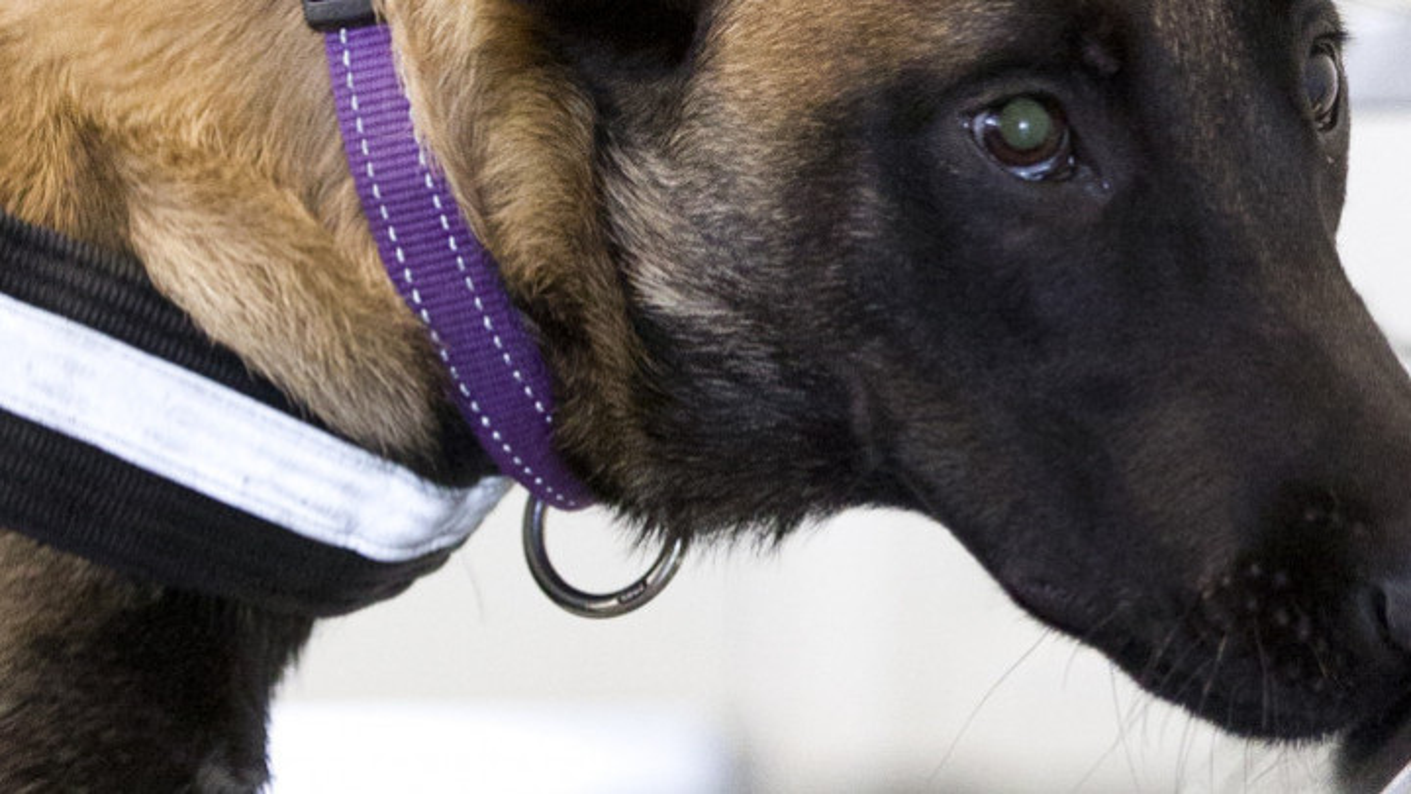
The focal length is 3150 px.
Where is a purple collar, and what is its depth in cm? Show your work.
Pixel: (443, 259)
Endpoints: (322, 0), (557, 506)
Span in the image = √((557 − 322)² + (506 − 0)²) = 558 px
True span ≈ 11.7 cm
Distance = focal length × true span ÷ span in the image = 3150 × 11.7 ÷ 558 = 66.0 cm
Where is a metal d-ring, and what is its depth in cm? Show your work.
Pixel: (590, 598)
Endpoints: (526, 555), (661, 591)
Span in the image = √((661 − 526)² + (591 − 555)²) = 140 px
True span ≈ 3.2 cm
Distance = focal length × true span ÷ span in the image = 3150 × 3.2 ÷ 140 = 72.0 cm
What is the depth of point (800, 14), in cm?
66.0
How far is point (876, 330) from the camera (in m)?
0.67
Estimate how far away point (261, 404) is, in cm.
65.5
